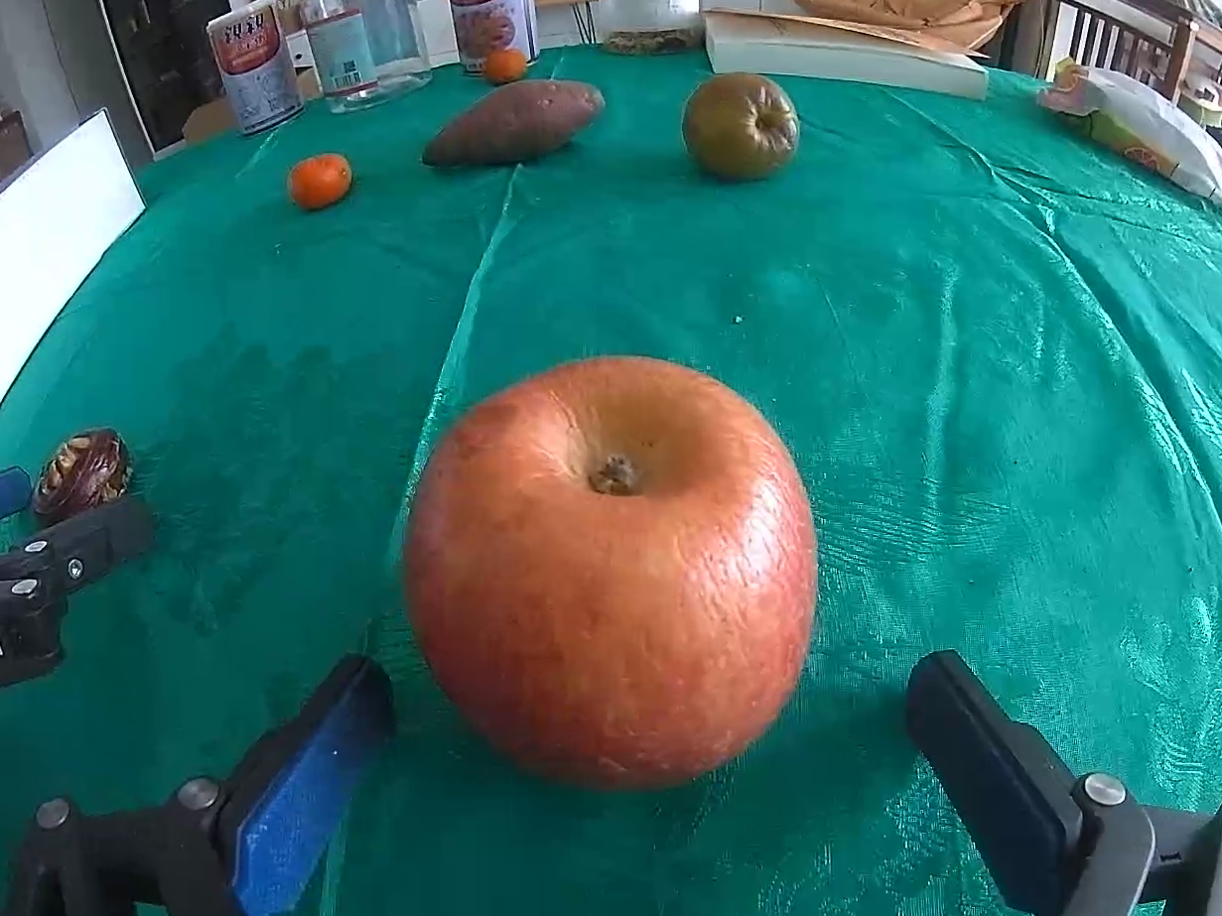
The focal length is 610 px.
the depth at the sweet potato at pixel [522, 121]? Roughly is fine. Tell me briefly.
Close to 0.24m.
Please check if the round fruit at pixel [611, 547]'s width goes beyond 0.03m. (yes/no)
yes
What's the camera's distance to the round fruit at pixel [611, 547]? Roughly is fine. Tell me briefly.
Depth: 0.07m.
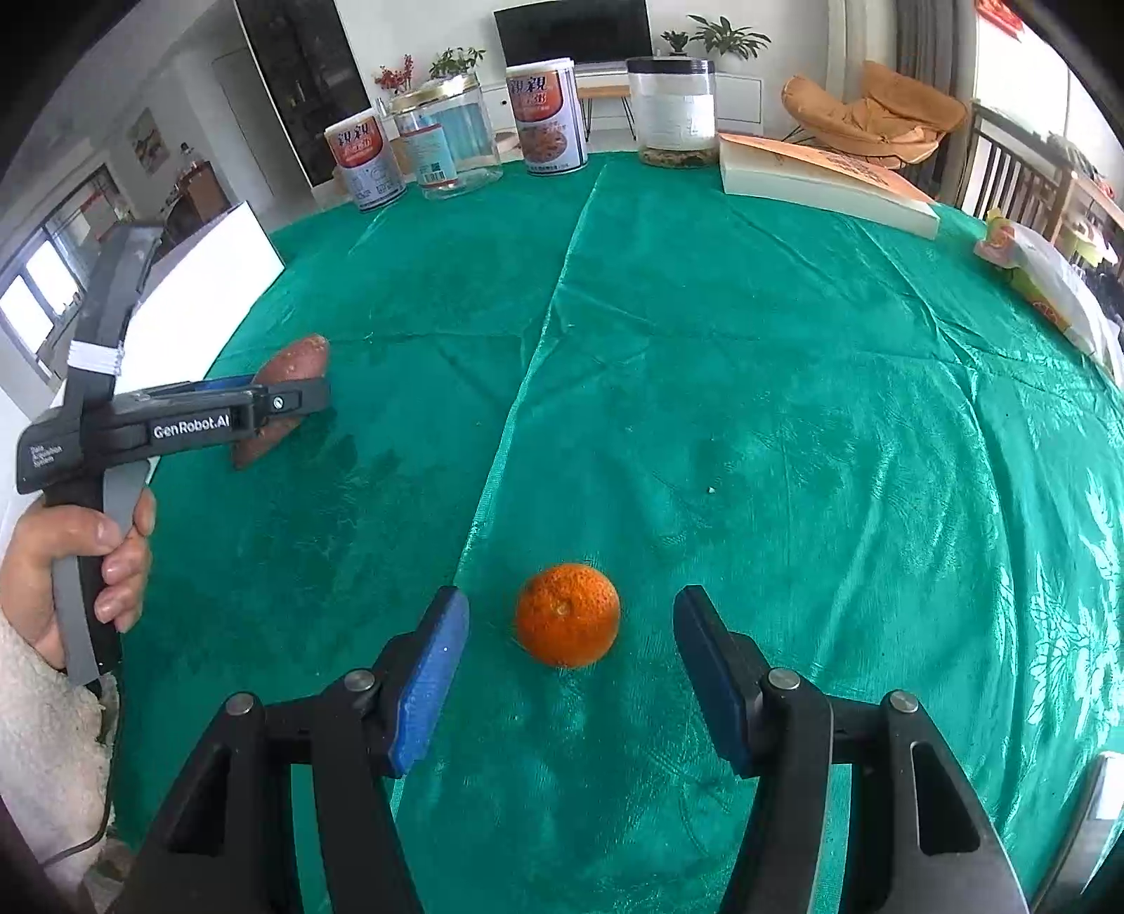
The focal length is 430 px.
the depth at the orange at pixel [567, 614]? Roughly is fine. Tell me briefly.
Close to 0.12m.
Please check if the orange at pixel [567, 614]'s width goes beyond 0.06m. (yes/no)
no
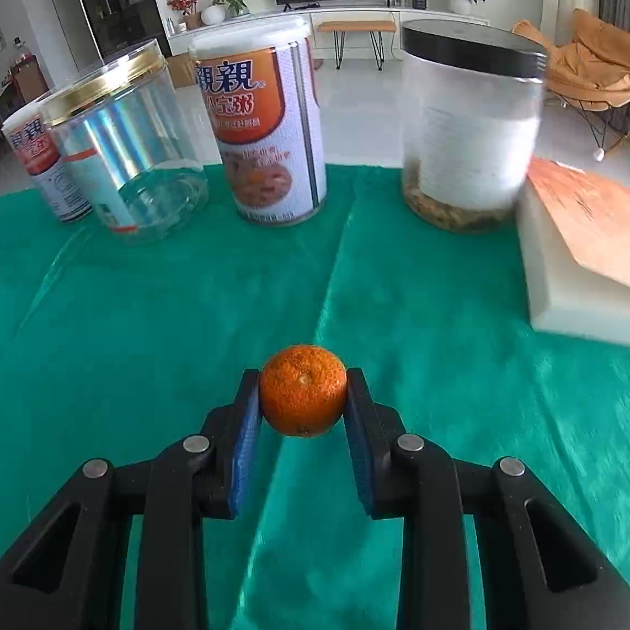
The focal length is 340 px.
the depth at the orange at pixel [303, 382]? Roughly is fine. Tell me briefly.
Close to 0.10m.
